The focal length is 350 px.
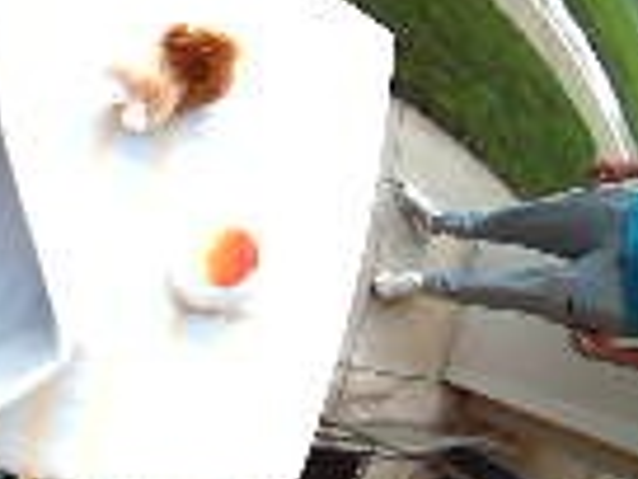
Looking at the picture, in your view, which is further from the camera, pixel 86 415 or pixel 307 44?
pixel 307 44

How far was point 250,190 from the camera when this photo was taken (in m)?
0.407

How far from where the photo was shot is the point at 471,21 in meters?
2.024

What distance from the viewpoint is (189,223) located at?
0.364m

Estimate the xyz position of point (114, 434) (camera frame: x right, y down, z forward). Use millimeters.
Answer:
(-213, 213, 303)

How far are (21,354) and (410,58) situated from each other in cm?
187.7

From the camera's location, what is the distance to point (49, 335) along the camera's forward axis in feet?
0.710

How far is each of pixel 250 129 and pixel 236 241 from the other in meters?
0.159

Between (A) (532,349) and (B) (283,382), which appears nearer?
(B) (283,382)

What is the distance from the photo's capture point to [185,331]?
0.355 m

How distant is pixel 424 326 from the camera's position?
1683 millimetres

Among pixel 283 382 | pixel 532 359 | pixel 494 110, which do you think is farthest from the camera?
pixel 494 110

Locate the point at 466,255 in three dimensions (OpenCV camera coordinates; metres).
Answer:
(0.794, 0.074, 1.884)

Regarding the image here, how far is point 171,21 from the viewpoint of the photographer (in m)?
0.359

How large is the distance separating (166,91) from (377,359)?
4.705 feet

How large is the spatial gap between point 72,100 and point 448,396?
205.1 centimetres

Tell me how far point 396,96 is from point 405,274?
79.5cm

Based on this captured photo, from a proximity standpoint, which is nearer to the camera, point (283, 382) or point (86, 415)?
point (86, 415)

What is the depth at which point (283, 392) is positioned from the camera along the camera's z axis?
1.385 feet

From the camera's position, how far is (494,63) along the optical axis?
6.995ft

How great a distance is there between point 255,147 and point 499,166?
2044 millimetres

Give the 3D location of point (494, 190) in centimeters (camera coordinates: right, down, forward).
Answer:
(105.8, -30.2, 207.6)

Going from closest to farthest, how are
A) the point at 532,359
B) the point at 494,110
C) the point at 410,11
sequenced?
the point at 532,359 → the point at 410,11 → the point at 494,110
